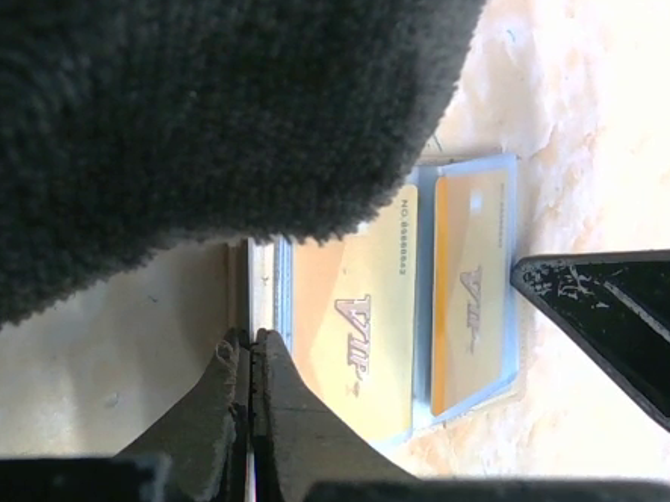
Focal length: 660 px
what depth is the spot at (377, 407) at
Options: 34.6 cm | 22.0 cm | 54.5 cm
22.0 cm
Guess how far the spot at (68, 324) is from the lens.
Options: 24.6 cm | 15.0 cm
15.0 cm
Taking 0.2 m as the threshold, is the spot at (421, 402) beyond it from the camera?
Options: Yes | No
Yes
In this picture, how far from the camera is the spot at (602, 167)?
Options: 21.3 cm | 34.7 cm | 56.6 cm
34.7 cm
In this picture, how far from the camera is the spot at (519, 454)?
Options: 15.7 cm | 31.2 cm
31.2 cm
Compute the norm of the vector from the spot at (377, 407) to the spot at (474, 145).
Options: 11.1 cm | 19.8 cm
11.1 cm
